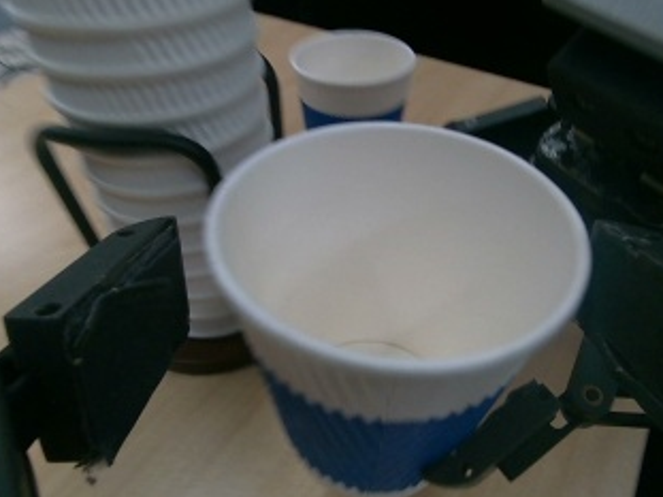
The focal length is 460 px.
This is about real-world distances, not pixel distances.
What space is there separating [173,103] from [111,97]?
0.02 metres

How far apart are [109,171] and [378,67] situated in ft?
0.67

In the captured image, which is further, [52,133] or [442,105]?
[442,105]

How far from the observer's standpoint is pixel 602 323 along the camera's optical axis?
3.33 inches

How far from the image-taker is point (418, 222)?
0.13m

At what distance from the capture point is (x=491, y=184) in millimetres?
116

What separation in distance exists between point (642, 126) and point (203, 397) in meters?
0.21

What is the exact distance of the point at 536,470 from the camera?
0.20 m

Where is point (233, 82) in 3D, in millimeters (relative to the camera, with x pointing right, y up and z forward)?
(-34, 58, 163)

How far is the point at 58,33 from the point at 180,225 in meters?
0.07

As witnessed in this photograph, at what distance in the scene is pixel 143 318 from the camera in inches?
3.25

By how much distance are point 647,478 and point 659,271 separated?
17.6cm

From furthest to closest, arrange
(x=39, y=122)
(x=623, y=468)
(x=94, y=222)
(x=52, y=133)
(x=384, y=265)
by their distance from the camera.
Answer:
(x=39, y=122) > (x=94, y=222) > (x=623, y=468) > (x=52, y=133) > (x=384, y=265)

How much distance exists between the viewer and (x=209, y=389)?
22.9 cm

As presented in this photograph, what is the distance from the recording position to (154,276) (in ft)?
0.28

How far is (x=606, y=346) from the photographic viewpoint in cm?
8.4

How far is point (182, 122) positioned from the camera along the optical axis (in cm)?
15.7

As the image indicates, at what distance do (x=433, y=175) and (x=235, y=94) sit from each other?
82mm

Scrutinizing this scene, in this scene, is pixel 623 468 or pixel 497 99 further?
pixel 497 99

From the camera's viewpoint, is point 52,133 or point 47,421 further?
point 52,133

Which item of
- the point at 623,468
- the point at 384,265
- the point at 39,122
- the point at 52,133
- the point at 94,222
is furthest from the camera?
the point at 39,122

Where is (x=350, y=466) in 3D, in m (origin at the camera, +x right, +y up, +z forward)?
(0.005, -0.052, 0.111)

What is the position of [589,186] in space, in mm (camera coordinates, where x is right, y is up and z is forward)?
(79, 19, 138)
